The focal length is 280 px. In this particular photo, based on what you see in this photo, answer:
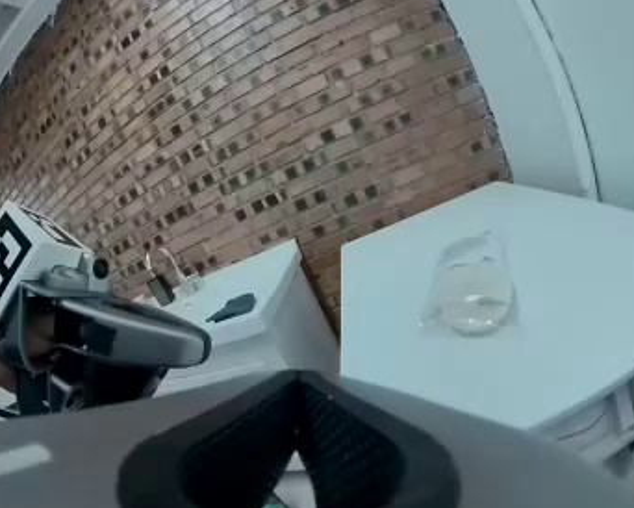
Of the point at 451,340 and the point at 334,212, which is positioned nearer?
the point at 451,340

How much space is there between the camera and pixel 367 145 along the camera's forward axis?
92.5 centimetres

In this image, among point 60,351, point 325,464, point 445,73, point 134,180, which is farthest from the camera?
point 134,180

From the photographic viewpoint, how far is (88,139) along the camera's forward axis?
3.348 feet

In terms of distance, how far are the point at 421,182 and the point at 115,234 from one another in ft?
4.507

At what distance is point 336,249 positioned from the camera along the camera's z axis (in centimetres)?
106.4

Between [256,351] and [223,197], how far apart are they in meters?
0.639

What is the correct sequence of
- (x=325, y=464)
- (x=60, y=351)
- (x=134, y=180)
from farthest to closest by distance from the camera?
(x=134, y=180) → (x=60, y=351) → (x=325, y=464)

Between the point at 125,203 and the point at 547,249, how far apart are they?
4.824ft

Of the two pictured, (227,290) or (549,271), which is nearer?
(549,271)

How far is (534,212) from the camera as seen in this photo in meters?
0.554

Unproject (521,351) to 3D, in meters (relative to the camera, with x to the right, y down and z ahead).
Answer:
(0.240, 0.117, 0.284)

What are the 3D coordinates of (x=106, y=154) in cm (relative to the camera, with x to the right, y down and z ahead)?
(-95.5, -44.1, 103.7)

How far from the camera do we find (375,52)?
81.2 centimetres

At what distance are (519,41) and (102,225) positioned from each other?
1.750 metres

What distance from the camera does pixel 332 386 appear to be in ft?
0.323

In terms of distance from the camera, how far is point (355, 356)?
0.421 meters

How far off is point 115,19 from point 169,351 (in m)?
1.492

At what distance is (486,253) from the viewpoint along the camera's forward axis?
0.513 metres

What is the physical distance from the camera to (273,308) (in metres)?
0.688

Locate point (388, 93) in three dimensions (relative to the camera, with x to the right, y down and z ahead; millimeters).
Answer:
(248, -543, 856)

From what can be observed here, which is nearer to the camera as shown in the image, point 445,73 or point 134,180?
point 445,73

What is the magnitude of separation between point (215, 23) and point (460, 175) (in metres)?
1.068
